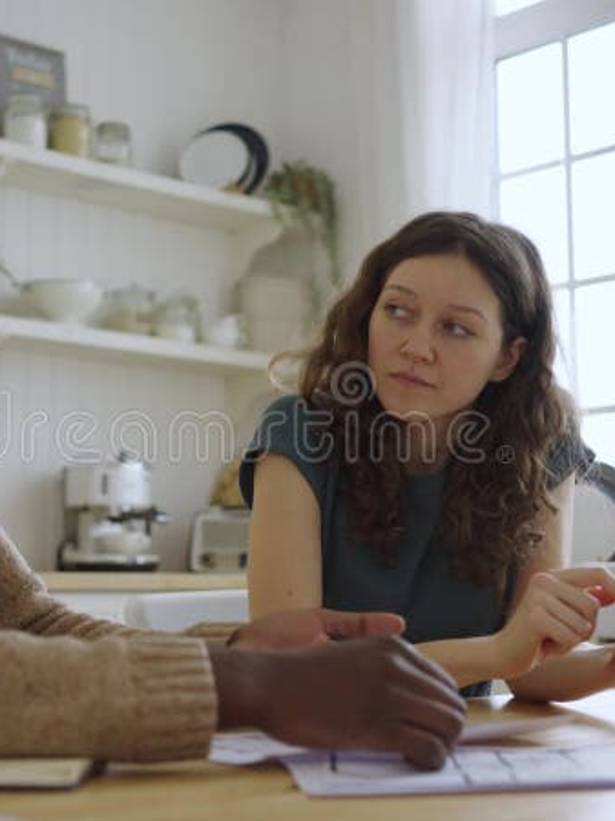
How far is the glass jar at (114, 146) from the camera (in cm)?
360.7
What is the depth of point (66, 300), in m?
3.414
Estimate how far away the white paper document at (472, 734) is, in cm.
89.1
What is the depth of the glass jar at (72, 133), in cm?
352.5
